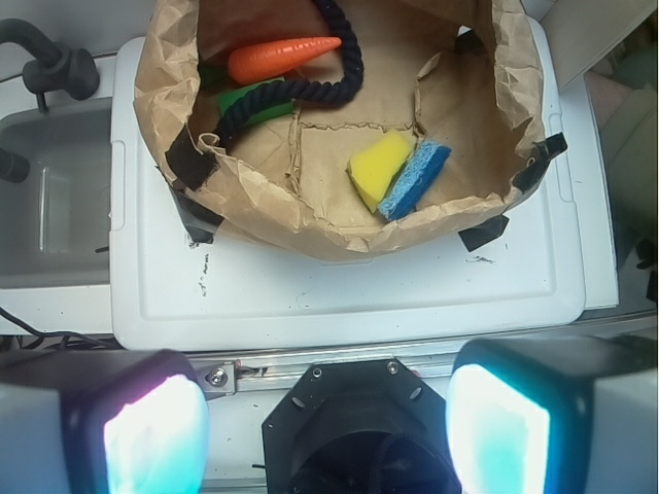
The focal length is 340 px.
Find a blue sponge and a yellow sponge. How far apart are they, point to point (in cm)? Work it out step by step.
Blue sponge: at (426, 162), depth ≈ 25.9 cm
Yellow sponge: at (374, 167), depth ≈ 27.5 cm
Offset across the image ≈ 3.8 cm
Depth offset = 27.5 - 25.9 = 1.6 cm
Total distance = sqrt(offset across the image^2 + depth offset^2) = sqrt(3.8^2 + 1.6^2) = 4.1 cm
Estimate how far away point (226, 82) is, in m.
0.30
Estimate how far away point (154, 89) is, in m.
0.20
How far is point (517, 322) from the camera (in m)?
0.28
